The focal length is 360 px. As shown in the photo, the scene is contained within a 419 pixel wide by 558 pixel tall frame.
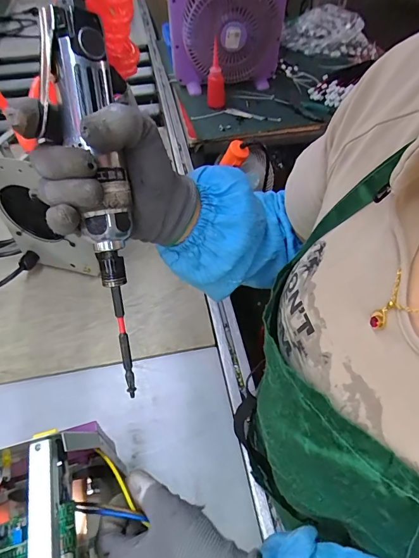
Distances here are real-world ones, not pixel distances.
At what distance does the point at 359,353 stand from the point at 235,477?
1.093 ft

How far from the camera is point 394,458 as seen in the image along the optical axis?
189 millimetres

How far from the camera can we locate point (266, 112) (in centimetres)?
97.7

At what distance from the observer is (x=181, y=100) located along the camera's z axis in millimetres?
1037

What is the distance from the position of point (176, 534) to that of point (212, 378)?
0.291 m

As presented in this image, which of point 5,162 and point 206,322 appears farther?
point 206,322

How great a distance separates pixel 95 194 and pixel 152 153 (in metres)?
0.054

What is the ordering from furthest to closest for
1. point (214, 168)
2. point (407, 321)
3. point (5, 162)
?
1. point (5, 162)
2. point (214, 168)
3. point (407, 321)

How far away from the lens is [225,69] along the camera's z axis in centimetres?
96.0

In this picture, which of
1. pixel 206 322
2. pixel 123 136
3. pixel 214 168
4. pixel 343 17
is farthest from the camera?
pixel 343 17

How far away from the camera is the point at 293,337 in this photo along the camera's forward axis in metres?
0.270

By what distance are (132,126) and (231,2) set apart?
0.857 meters

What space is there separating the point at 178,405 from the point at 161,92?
0.986m

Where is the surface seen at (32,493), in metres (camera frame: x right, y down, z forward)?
(-0.126, 0.153, 0.256)

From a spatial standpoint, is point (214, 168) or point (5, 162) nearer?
point (214, 168)

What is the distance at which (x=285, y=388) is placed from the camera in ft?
0.903

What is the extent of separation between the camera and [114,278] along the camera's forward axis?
25.9 centimetres

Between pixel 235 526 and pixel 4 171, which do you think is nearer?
pixel 235 526

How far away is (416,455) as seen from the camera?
18.7 centimetres

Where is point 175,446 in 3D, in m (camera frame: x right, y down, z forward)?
(-0.046, 0.230, 0.491)

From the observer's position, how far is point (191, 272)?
342mm

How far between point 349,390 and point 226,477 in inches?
12.58

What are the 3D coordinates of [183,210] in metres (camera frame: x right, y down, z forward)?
(-0.021, -0.056, 0.293)
